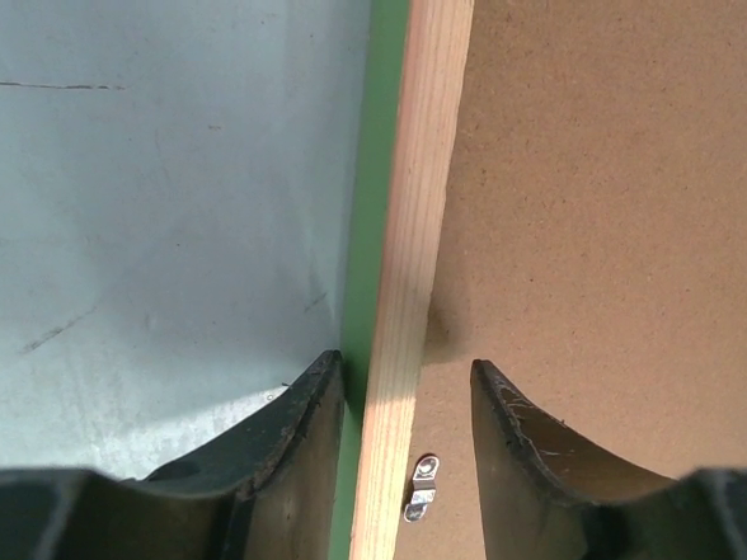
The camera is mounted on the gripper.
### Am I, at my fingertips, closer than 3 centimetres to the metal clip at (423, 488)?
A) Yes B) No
B

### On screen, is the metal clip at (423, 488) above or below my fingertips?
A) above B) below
B

